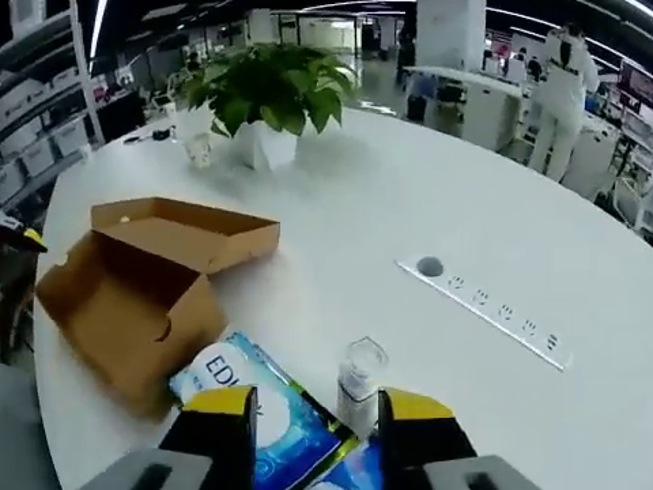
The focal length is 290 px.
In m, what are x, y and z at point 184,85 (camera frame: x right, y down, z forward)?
(-0.312, -0.362, 0.513)

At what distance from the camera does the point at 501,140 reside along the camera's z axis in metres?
2.51

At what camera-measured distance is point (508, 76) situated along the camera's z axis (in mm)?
3636

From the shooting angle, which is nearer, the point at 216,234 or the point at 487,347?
the point at 487,347

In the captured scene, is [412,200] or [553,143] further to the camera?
[553,143]

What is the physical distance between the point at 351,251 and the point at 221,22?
6514mm

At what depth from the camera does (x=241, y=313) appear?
13.57 inches

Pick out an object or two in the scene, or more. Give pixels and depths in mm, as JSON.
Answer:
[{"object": "tabletop", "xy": [411, 206], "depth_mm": 517}, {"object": "pack", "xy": [276, 417], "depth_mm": 187}, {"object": "open box", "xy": [147, 274], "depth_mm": 351}]

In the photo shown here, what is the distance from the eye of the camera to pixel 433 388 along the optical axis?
10.30 inches

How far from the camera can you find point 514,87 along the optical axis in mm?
2336

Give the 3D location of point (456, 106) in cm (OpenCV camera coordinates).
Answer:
(199.5, -212.9, 372.7)

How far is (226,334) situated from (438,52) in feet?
17.57

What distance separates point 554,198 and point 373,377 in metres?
0.71

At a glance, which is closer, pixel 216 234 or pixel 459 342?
pixel 459 342

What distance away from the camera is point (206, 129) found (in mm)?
982

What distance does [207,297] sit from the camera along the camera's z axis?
0.28 meters

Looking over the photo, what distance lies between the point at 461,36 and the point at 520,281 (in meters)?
5.02

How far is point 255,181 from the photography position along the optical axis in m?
0.61
